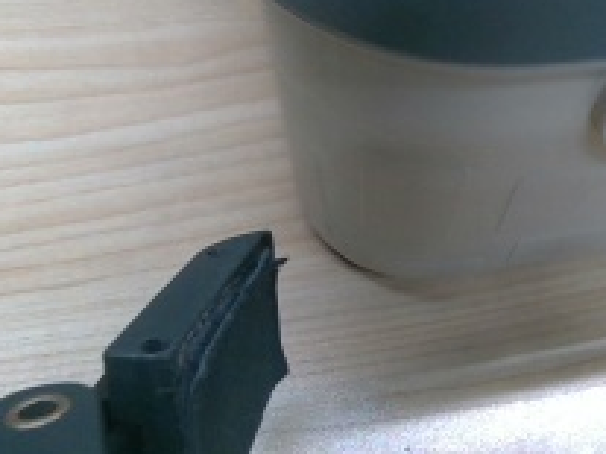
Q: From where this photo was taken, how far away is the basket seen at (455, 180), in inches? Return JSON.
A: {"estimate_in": 4.3}
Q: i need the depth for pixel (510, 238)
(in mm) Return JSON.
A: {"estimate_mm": 132}
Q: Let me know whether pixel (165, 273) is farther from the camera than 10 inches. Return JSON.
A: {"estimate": false}
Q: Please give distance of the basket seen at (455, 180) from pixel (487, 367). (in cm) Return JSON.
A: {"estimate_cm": 5.0}
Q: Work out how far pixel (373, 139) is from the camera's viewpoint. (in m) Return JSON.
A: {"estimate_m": 0.105}
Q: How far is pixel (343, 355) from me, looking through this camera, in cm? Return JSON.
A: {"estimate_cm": 14.1}
